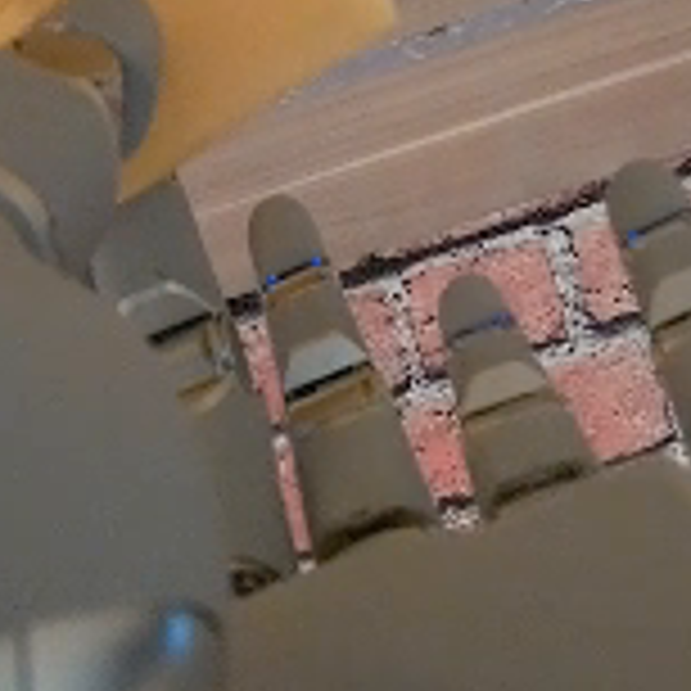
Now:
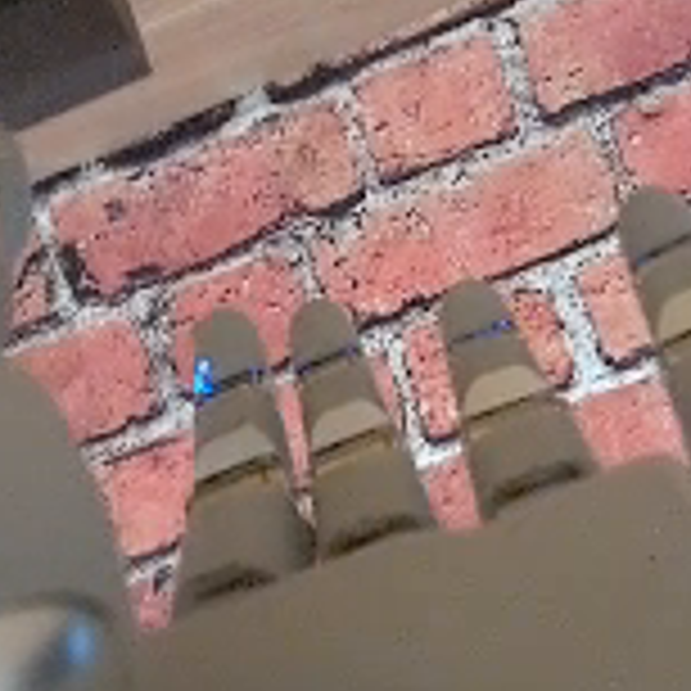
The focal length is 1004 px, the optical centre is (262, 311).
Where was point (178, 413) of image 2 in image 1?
hidden
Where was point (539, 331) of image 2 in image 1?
hidden
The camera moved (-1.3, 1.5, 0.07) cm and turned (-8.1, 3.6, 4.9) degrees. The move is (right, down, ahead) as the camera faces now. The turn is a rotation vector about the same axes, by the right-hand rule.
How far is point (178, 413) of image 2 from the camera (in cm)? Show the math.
In image 1: hidden, so can't triangulate
Depth by eye ≈ 57.8 cm
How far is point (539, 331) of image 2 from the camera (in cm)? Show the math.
In image 1: hidden, so can't triangulate
Depth by eye ≈ 58.0 cm
